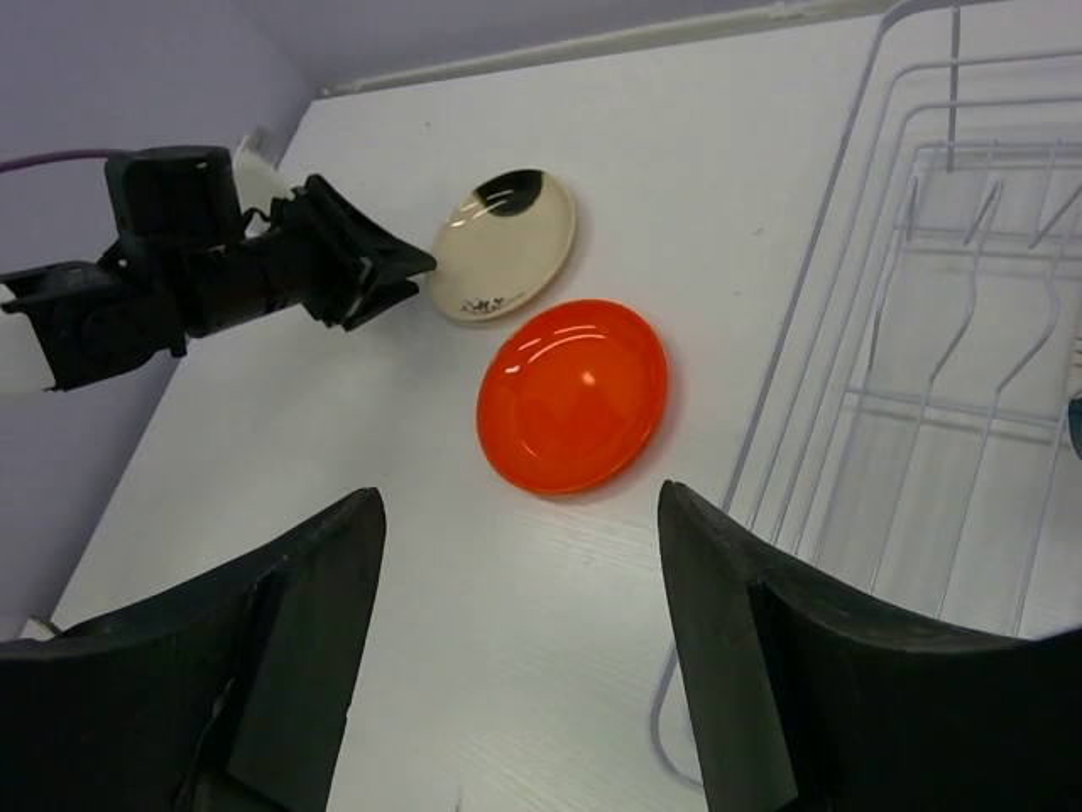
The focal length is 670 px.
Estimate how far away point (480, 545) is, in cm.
48.5
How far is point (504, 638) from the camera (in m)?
0.45
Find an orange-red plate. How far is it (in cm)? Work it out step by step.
Position in the image: (572, 388)
Edge pixels: (498, 471), (646, 323)
Size in pixels = √((646 - 498)² + (471 - 323)²) = 209 px
Real size ≈ 15.0 cm
Distance = focal length · real size / size in pixels = 670 · 15.0 / 209 = 48.1 cm
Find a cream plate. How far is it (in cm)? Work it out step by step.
Position in the image: (501, 246)
Edge pixels: (438, 308), (561, 185)
Size in pixels = √((561 - 438)² + (308 - 185)²) = 174 px
Real size ≈ 15.0 cm
Distance = focal length · real size / size in pixels = 670 · 15.0 / 174 = 57.8 cm
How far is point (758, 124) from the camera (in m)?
0.51
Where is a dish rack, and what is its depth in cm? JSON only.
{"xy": [907, 460], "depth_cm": 36.9}
